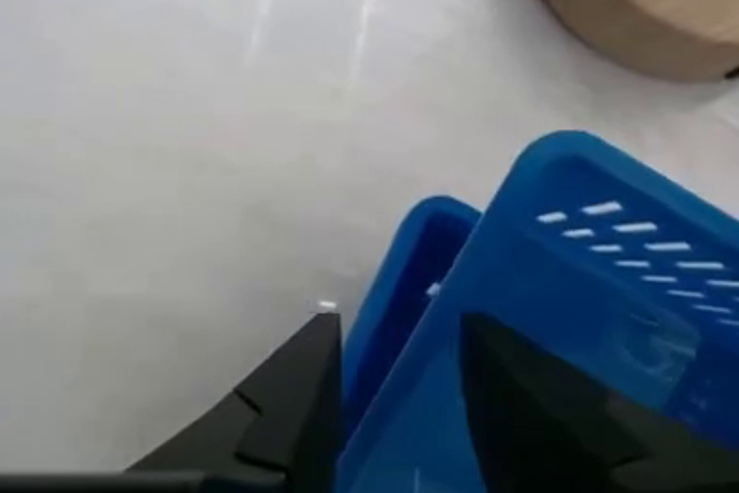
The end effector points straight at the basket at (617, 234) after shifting 4.5 centimetres right and 1.0 centimetres up.
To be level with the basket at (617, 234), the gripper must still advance 3.1 centimetres.
